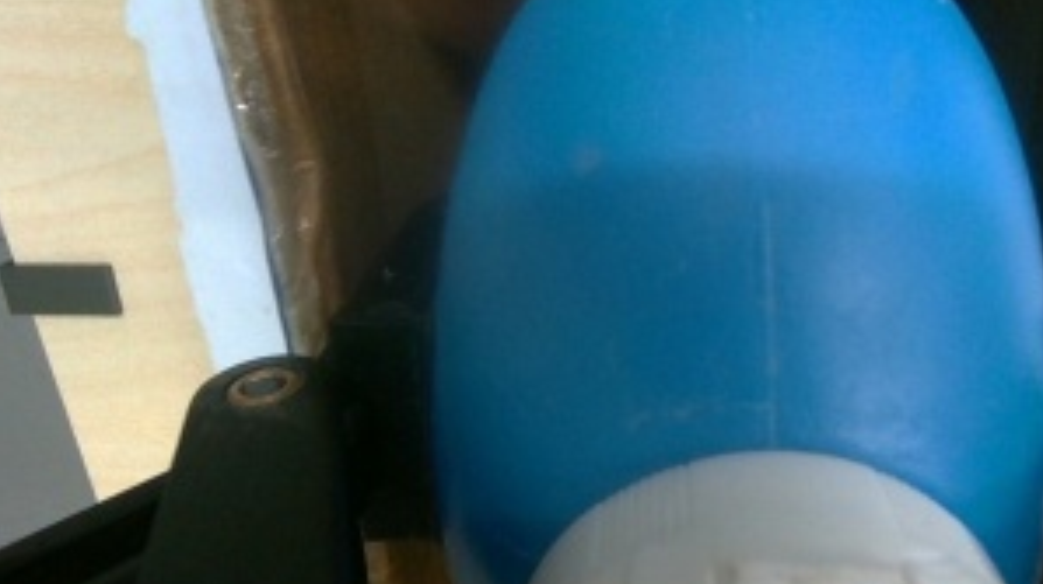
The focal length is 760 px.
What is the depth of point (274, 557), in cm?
5.3
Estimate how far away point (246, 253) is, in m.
0.272
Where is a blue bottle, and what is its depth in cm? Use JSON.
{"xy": [743, 260], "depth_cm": 6.7}
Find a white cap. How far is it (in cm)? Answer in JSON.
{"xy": [754, 543], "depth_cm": 5.3}
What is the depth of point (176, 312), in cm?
29.3
